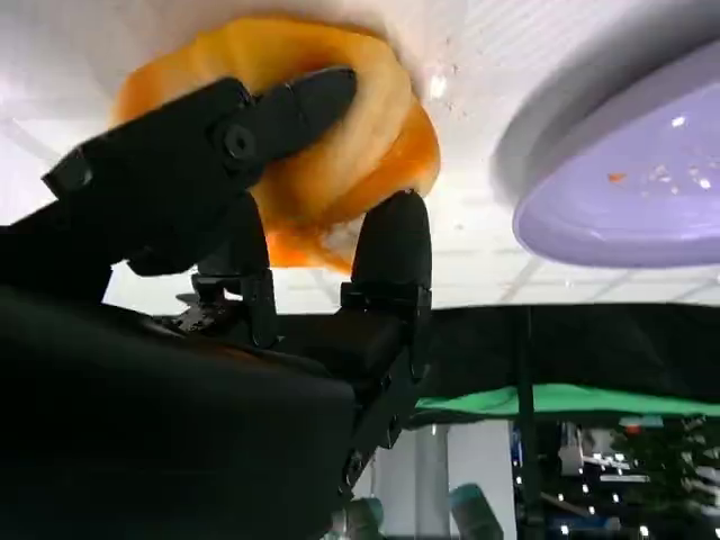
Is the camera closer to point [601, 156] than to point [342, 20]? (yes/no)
No

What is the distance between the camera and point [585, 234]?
24.7cm

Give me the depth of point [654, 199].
22.2cm

